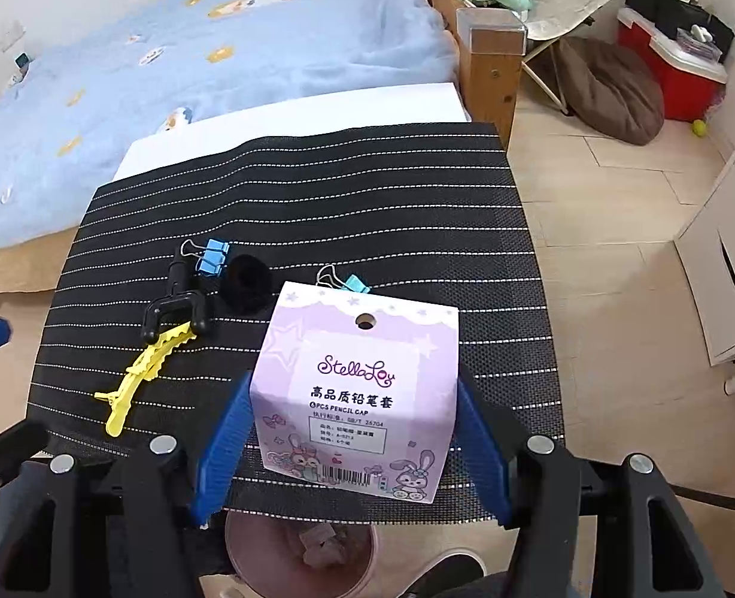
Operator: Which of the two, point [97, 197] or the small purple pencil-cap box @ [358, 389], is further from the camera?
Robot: point [97, 197]
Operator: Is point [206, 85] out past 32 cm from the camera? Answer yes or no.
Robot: yes
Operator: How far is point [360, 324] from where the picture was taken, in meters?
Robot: 0.123 m
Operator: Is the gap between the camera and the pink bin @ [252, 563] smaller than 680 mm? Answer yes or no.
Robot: yes
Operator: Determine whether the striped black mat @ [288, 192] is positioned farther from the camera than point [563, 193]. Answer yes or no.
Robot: no
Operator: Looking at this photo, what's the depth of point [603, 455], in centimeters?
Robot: 56.6 cm
